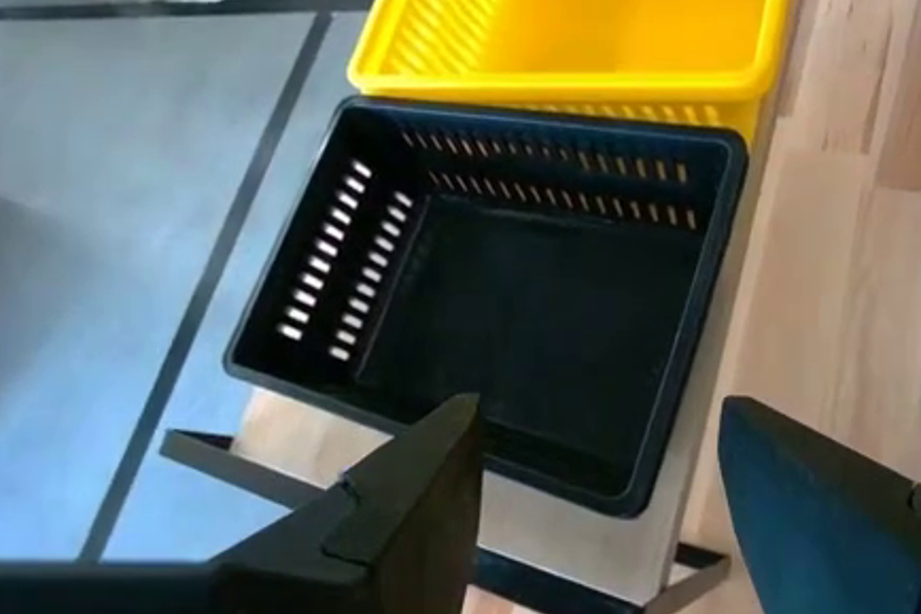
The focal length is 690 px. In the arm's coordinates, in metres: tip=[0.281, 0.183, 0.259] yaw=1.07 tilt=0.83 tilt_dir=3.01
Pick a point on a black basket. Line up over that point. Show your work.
Black basket: at (504, 304)
Where the gripper would land: (780, 550)
Gap right in the image ≈ -0.074 m
Gap up in the image ≈ 0.079 m
Image right, in the arm's axes = (cos(yaw), sin(yaw)) = (cos(1.07), sin(1.07)) = (0.480, 0.877)
Image up, in the arm's axes = (-sin(yaw), cos(yaw)) = (-0.877, 0.480)
Move = gap right × image right + gap up × image up = -0.074 × (0.480, 0.877) + 0.079 × (-0.877, 0.480) = (-0.105, -0.027) m
New position = tip + move = (0.281, 0.183) + (-0.105, -0.027) = (0.176, 0.156) m
Distance to move = √((-0.105)² + (-0.027)²) = 0.108 m
Already lined up (within 0.02 m)? 0.108 ≥ 0.02, so no
